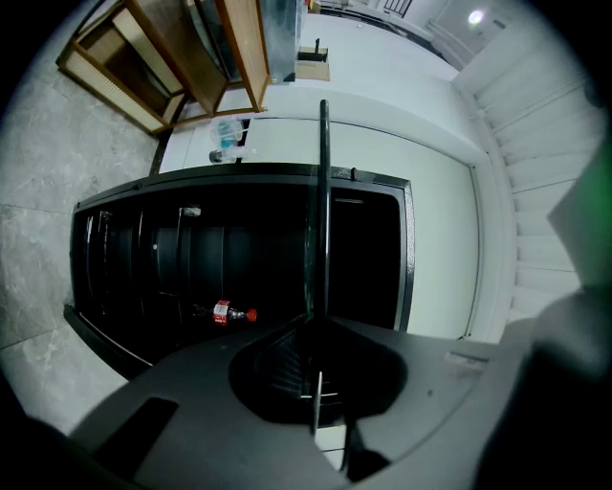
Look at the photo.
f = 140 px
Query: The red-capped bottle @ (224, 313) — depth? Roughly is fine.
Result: The camera is 28 cm from the red-capped bottle @ (224, 313).
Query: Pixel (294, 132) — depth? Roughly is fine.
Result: The camera is 79 cm from pixel (294, 132).
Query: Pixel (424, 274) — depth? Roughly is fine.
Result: The camera is 83 cm from pixel (424, 274).
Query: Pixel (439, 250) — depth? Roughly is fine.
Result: The camera is 85 cm from pixel (439, 250).
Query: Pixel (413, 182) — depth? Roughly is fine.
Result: The camera is 84 cm from pixel (413, 182).
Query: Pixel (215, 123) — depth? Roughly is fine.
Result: The camera is 55 cm from pixel (215, 123).
